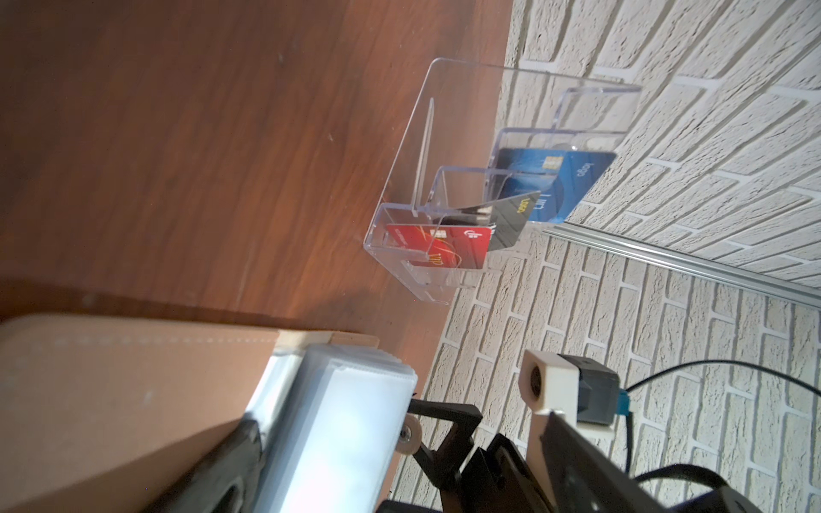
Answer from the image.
In a horizontally flipped copy of this photo, is the blue card at <564, 187> to the right or left of the red card at <440, 248>?
Answer: Left
If the blue card at <564, 187> were nudged slightly leftward in the image, would it get farther sideways from the red card at <440, 248>?
Answer: No
If I slice the image with a vertical cut through the gripper, which piece, left or right, would not contain the black card at <512, 217>?
Answer: Left
